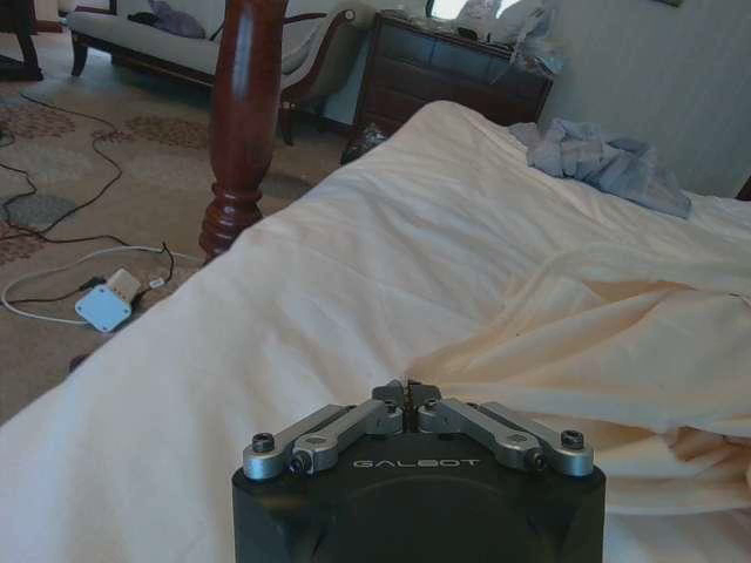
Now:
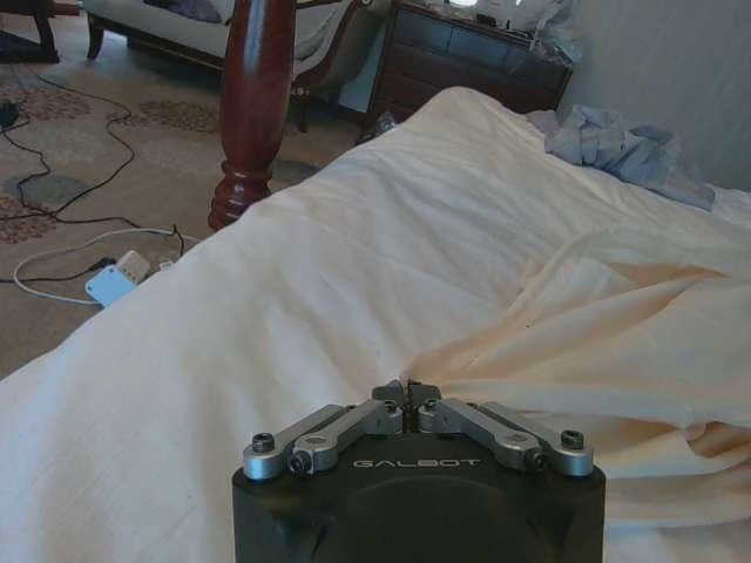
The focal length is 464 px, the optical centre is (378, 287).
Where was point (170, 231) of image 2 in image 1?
[160, 249]
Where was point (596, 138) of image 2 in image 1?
[576, 151]
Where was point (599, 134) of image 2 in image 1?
[578, 146]
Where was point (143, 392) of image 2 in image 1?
[151, 423]
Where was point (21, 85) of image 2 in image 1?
[5, 103]
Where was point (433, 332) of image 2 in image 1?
[421, 353]
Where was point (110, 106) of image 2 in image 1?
[96, 123]
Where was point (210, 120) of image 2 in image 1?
[197, 135]
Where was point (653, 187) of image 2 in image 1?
[631, 197]
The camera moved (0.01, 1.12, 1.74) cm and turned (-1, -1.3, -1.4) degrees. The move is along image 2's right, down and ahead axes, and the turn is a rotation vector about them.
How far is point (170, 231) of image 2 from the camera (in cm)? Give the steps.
In image 1: (160, 249)
Lens distortion: small
Without the rotation = (160, 249) rotated by (1, 1.3, 1.4) degrees = (173, 236)
Disparity in y = 236 - 231 = 5 px, too small to triangulate
Depth by eye ≈ 154.4 cm
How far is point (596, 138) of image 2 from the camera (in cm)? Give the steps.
In image 1: (576, 151)
Lens distortion: small
Without the rotation = (576, 151) rotated by (1, 1.3, 1.4) degrees = (593, 146)
Disparity in y = 146 - 138 = 8 px, too small to triangulate
Depth by eye ≈ 102.1 cm
